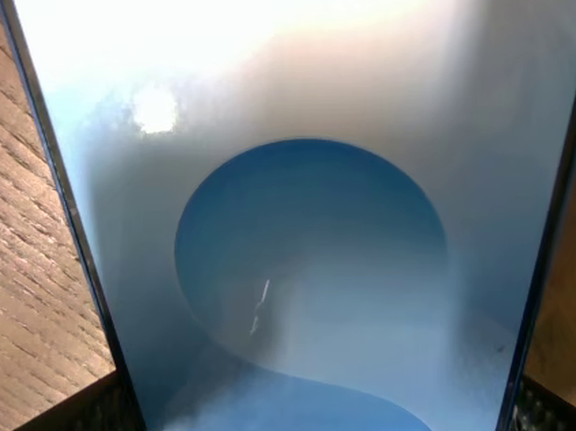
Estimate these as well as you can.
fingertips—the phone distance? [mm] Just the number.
56
